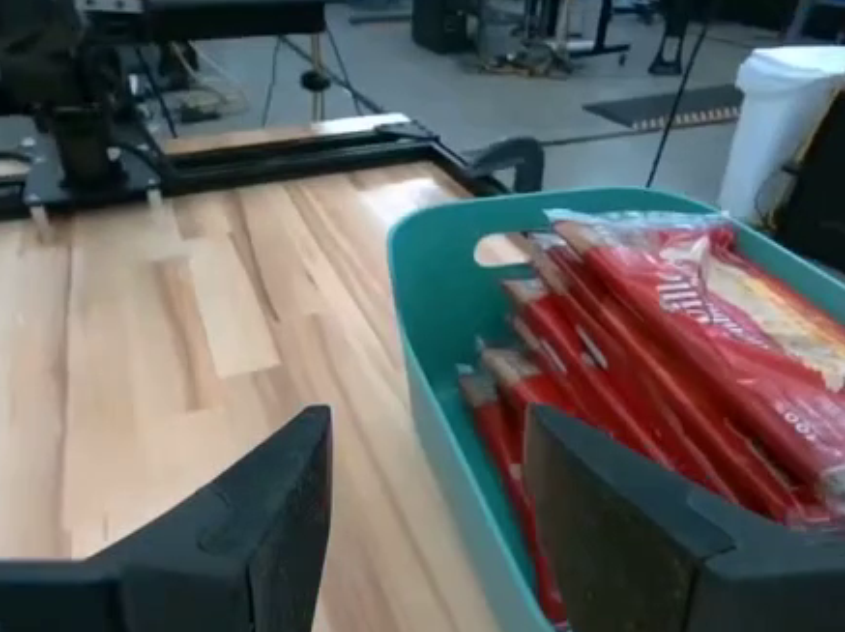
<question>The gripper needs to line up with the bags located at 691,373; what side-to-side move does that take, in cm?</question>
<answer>My estimate is 10.4 cm right.</answer>
